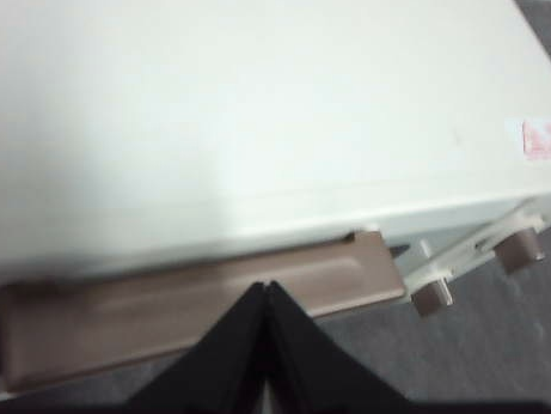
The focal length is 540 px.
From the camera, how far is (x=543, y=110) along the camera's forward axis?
0.27 m

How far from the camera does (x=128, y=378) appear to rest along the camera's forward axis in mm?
335

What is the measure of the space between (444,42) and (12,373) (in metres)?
0.23

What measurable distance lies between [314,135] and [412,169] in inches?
1.67

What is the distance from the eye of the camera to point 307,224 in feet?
0.60

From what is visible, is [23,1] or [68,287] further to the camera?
[23,1]

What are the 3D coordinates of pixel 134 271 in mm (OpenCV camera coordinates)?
(-43, 19, 164)

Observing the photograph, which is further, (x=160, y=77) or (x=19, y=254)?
(x=160, y=77)

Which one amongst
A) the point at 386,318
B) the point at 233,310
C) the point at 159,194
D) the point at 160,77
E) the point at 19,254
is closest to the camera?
the point at 233,310

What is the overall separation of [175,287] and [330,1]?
0.486ft

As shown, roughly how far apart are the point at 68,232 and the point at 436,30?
0.651ft

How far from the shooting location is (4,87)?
16.3 centimetres

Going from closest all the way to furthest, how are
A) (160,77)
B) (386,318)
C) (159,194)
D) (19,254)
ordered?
1. (19,254)
2. (159,194)
3. (160,77)
4. (386,318)

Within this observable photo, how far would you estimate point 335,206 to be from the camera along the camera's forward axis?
0.629 feet

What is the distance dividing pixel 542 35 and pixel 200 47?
0.59m

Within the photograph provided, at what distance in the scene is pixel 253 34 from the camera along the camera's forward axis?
0.21 meters

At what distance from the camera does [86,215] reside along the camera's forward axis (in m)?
0.15

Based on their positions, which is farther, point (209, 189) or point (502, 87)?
point (502, 87)

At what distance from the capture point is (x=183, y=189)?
6.73 inches

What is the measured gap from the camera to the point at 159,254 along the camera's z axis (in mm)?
162

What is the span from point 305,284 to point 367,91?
8.8 cm

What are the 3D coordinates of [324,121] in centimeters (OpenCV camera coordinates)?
(1.9, -3.3, 20.8)

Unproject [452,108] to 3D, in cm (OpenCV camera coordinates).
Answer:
(7.8, -4.4, 24.1)
